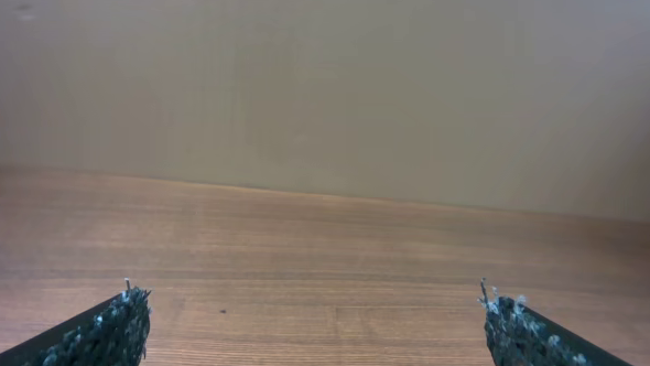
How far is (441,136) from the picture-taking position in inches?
25.02

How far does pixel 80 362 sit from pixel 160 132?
0.575m

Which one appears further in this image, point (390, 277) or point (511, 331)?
point (390, 277)

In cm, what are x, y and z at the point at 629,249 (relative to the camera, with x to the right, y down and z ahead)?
(54.9, 12.0, 63.8)

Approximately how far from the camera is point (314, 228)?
21.47 inches

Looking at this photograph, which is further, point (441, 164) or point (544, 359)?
point (441, 164)

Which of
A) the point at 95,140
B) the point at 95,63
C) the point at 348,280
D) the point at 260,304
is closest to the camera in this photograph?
the point at 260,304

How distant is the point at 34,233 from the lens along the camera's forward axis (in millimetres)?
438

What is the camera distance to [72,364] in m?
0.067

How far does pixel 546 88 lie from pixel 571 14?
4.58 inches

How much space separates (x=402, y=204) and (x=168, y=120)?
0.433m

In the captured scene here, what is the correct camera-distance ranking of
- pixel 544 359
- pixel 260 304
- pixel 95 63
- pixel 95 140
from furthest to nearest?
1. pixel 95 140
2. pixel 95 63
3. pixel 260 304
4. pixel 544 359

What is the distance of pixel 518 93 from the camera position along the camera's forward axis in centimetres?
61.5

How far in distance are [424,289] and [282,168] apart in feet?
1.030

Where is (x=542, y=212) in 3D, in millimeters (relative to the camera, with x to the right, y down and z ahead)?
(445, 60, 727)

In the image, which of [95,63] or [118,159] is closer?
[95,63]

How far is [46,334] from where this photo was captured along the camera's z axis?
0.217 feet

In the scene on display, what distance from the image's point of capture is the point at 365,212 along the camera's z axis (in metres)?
0.617

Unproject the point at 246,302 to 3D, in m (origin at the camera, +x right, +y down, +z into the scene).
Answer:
(-0.086, 0.131, 0.389)

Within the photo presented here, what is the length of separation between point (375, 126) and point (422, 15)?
18.4cm

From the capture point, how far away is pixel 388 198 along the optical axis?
2.227 feet

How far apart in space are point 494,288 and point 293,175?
0.362m

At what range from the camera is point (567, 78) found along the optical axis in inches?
24.09
